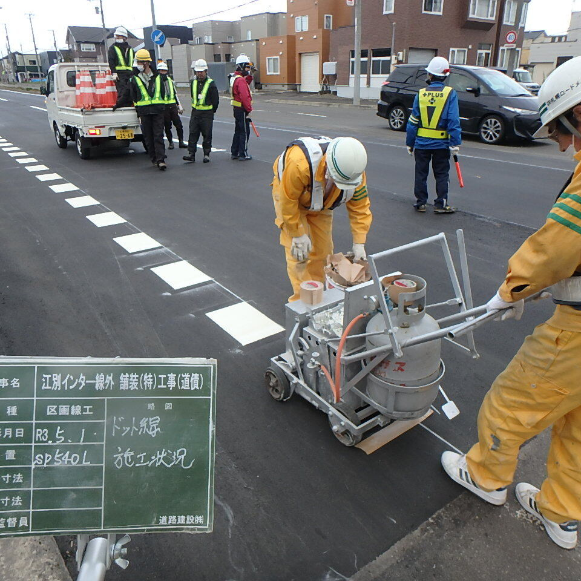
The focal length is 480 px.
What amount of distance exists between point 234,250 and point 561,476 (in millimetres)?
4389

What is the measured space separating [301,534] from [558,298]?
5.33 ft

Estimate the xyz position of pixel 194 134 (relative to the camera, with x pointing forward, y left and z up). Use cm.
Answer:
(1063, 211, 344)

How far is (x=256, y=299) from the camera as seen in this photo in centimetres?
472

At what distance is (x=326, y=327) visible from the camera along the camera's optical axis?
2801 mm

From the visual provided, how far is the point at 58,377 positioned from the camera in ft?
5.48

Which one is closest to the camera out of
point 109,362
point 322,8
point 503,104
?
point 109,362

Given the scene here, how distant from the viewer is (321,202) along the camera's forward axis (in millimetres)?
3373

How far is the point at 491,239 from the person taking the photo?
6227mm

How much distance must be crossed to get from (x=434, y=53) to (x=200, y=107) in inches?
985

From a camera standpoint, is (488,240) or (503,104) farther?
(503,104)

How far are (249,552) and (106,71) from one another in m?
11.9

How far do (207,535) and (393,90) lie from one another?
15.1 metres

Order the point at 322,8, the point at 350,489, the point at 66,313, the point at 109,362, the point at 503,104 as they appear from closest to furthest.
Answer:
the point at 109,362 < the point at 350,489 < the point at 66,313 < the point at 503,104 < the point at 322,8

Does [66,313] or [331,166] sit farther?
[66,313]

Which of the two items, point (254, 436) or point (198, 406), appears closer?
point (198, 406)

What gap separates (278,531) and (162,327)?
230 cm

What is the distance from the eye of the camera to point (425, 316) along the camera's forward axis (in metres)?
2.51

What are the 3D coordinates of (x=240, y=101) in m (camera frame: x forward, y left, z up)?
(10.20, 1.05, 3.99)

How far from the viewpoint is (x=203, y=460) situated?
177cm

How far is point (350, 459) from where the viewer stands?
9.25ft

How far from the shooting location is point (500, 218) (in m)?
7.00

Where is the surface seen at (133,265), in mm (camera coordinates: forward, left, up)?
(5535, 1798, 287)
